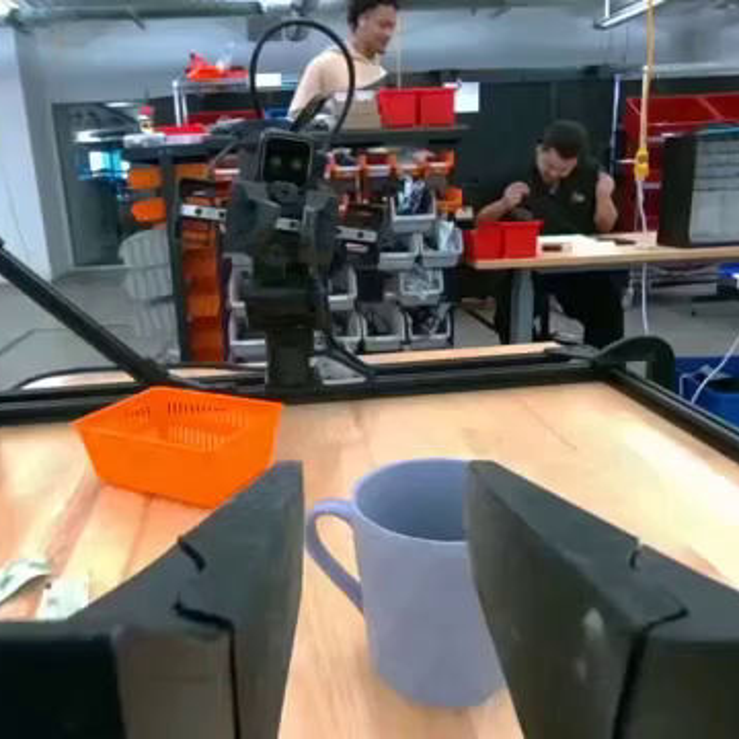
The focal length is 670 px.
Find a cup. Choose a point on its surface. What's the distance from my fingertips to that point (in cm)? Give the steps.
Where the fingertips would meet: pixel (382, 488), depth ≈ 10.9 cm
Cup: pixel (411, 594), depth ≈ 29.7 cm
Ahead = object depth - fingertip depth = 29.7 - 10.9 = 18.8 cm
Right of the fingertips ≈ 3.1 cm
Down from the fingertips ≈ 8.0 cm
Straight-line distance = √(ahead² + right² + down²) = √(18.8² + 3.1² + 8.0²) = 20.7 cm
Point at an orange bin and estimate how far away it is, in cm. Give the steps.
Pixel: (171, 462)
Edges: (79, 432), (268, 459)
Span in the image = √((268 - 79)² + (459 - 432)²) = 191 px
Real span ≈ 15.7 cm
Depth = focal length · real span / span in the image = 670 · 15.7 / 191 = 55.1 cm
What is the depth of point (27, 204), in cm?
499.9
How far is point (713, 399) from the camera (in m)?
2.49
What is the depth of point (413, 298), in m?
2.29
